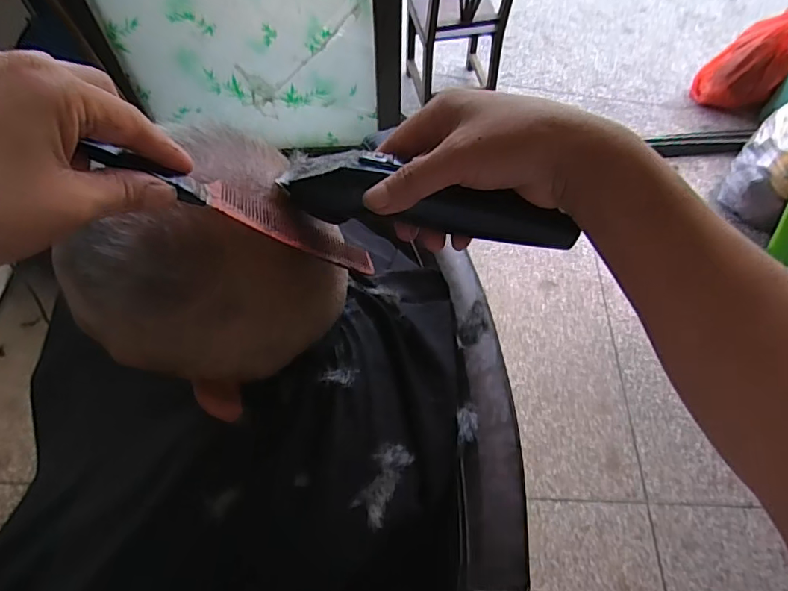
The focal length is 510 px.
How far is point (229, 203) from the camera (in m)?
0.27
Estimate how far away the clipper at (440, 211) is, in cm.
30.4
